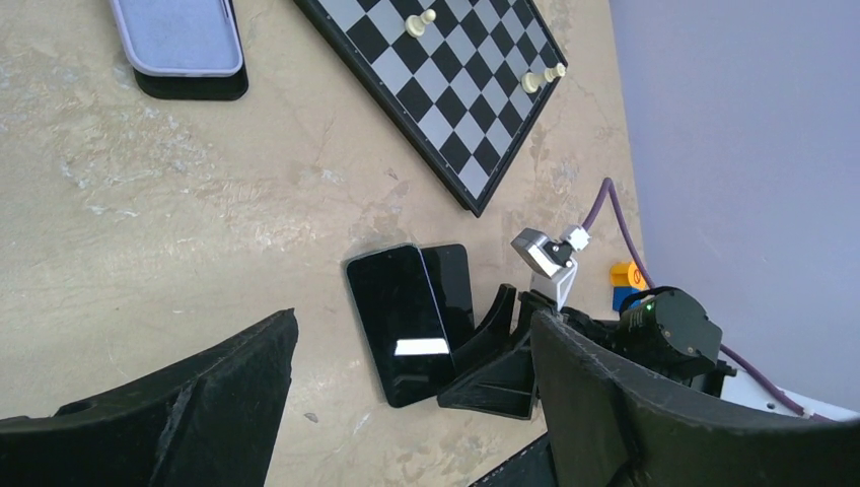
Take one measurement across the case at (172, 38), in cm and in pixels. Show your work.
Real size ≈ 7.7 cm
Endpoints: (122, 38), (238, 38)
Apparent size = 238 - 122 = 116 px
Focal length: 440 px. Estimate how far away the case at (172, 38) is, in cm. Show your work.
Distance = focal length · real size / apparent size = 440 · 7.7 / 116 = 29.2 cm
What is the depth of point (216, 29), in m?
0.326
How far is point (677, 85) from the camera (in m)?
0.751
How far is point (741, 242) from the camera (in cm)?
71.1
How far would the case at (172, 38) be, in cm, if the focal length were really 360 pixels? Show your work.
Distance = focal length · real size / apparent size = 360 · 7.7 / 116 = 23.9 cm
